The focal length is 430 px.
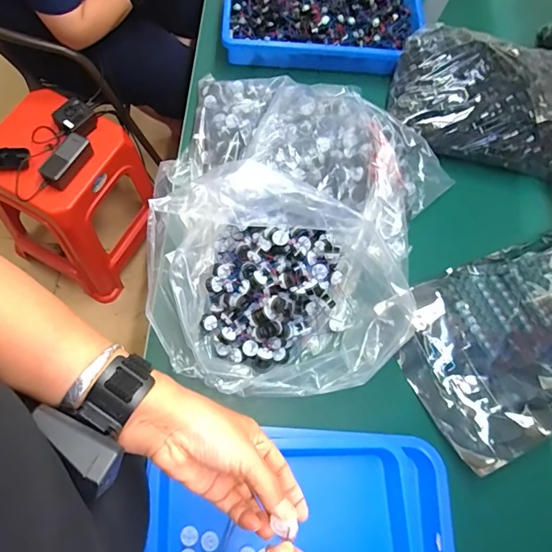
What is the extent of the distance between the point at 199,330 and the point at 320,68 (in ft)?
1.83

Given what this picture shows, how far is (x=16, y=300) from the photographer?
28.1 centimetres

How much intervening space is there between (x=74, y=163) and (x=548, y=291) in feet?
3.10

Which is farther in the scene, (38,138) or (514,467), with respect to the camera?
(38,138)

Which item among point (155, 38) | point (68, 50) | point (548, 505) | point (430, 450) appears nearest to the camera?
point (430, 450)

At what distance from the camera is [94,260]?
123.9 centimetres

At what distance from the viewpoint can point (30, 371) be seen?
0.28m

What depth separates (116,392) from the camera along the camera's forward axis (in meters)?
0.29

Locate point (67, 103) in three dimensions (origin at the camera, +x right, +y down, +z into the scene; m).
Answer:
(-0.506, -0.418, 0.977)

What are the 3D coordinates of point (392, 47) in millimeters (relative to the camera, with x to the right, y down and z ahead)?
(206, -416, 808)

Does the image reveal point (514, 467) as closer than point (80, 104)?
Yes

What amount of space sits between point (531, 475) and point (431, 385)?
0.734ft

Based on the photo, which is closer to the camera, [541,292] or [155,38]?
[541,292]

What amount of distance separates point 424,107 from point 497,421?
494 millimetres

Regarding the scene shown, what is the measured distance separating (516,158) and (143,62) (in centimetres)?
90.7

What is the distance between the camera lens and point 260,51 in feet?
2.57

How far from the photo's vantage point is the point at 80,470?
25.8 centimetres

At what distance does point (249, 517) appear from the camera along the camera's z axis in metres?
0.33

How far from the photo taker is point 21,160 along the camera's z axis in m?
0.95

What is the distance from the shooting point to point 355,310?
2.160 ft

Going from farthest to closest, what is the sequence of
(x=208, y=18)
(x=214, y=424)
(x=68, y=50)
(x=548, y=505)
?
(x=68, y=50), (x=208, y=18), (x=548, y=505), (x=214, y=424)

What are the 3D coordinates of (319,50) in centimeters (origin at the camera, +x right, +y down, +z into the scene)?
(7.3, -40.6, 78.2)

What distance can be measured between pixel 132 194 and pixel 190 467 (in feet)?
4.53
